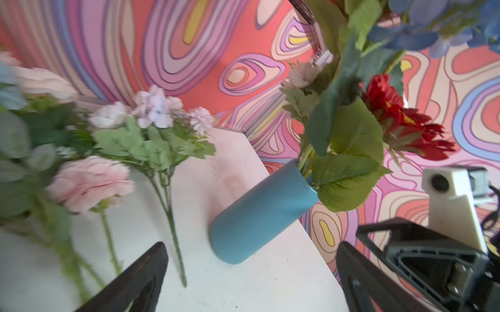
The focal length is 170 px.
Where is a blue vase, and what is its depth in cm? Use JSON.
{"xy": [264, 211], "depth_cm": 27.7}
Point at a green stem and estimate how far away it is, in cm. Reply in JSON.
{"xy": [115, 263], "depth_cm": 20.2}
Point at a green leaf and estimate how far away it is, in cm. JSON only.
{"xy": [356, 134], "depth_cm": 18.0}
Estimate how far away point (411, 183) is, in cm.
54.2
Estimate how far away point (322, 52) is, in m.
0.663
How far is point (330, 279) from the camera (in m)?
0.564
